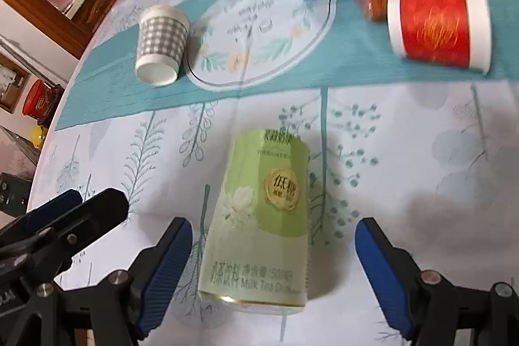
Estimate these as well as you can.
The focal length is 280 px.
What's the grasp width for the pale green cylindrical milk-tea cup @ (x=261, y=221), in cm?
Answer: Roughly 5.5 cm.
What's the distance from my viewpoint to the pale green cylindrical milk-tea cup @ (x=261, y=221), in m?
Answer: 0.142 m, roughly.
